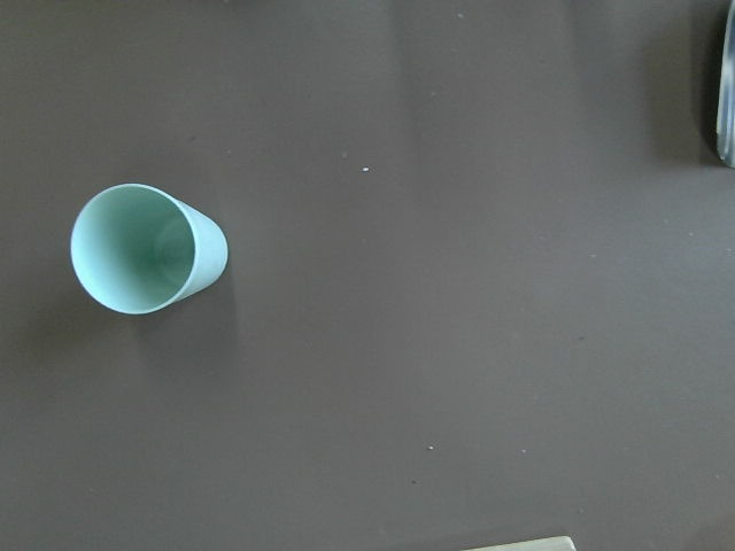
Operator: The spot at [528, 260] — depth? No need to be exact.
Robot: About 37cm
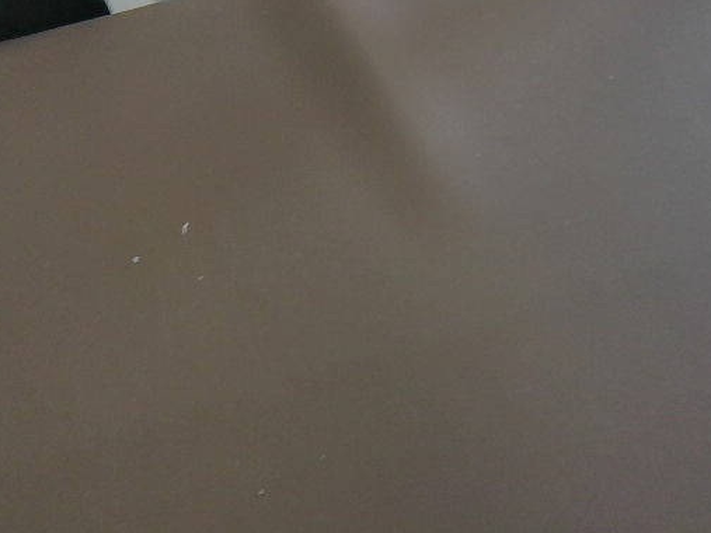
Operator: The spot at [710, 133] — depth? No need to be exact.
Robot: About 43cm
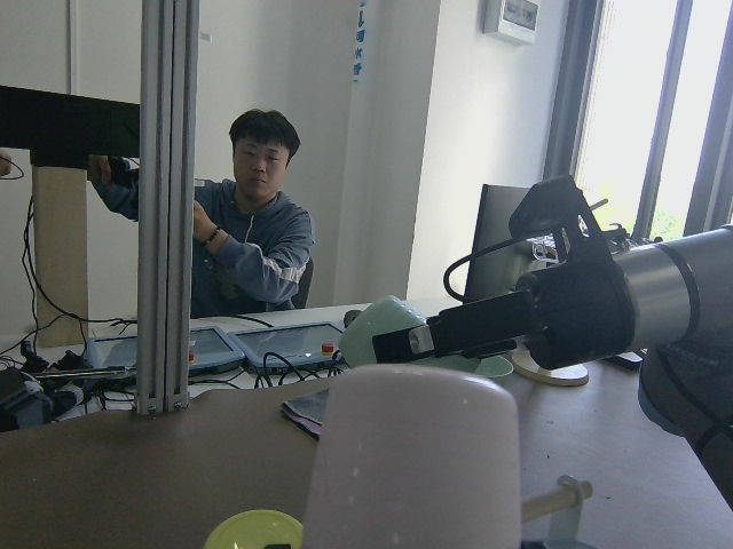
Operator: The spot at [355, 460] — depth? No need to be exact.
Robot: About 15cm
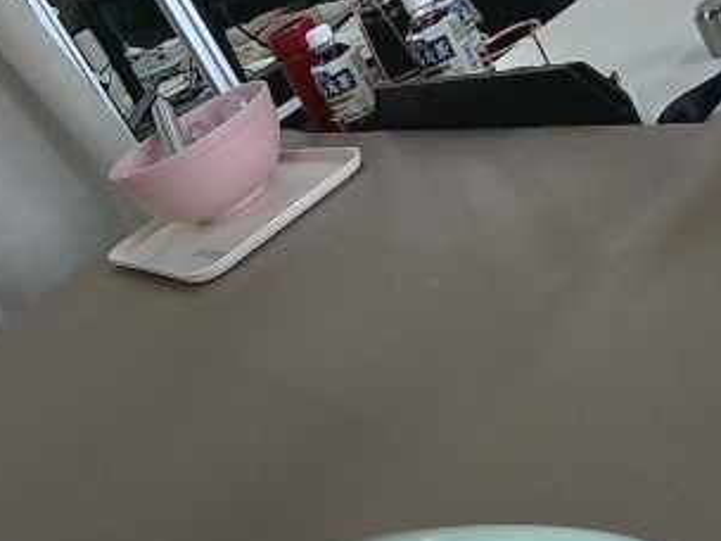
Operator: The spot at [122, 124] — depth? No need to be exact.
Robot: About 191cm
